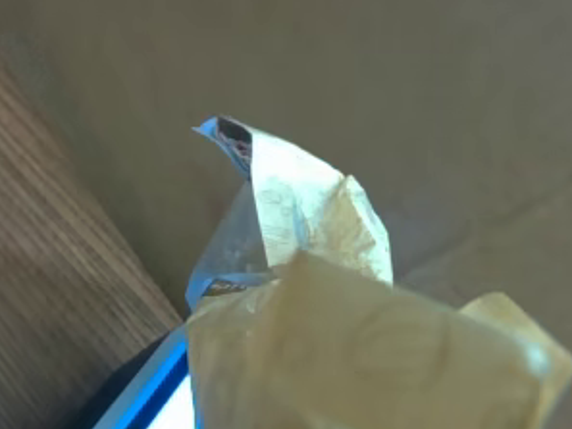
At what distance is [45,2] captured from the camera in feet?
1.092

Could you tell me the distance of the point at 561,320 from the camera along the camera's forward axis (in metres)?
0.244

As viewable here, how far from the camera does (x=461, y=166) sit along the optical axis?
250mm

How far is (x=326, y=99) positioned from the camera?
10.67 inches

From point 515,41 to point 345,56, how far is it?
6.7 centimetres

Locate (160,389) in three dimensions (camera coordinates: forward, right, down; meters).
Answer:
(0.205, -0.042, 0.058)

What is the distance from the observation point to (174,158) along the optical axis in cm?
31.6

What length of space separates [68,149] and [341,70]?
0.161 metres

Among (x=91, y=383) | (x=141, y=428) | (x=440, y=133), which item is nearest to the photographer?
(x=141, y=428)

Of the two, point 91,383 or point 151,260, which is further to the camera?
point 151,260

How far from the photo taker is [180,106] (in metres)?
0.308

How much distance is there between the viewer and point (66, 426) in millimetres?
260

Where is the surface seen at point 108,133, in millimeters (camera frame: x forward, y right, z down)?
(331, -93, -42)

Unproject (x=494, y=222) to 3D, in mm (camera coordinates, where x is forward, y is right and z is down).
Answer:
(248, 83, 3)

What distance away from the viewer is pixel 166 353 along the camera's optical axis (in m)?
0.212

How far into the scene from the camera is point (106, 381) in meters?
0.266

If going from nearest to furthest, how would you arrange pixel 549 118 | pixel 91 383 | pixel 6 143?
pixel 549 118 → pixel 91 383 → pixel 6 143

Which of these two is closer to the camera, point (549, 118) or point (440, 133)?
point (549, 118)

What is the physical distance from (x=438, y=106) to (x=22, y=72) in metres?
0.226

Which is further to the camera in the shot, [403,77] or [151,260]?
[151,260]

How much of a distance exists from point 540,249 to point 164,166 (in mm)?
182

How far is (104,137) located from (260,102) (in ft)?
0.315
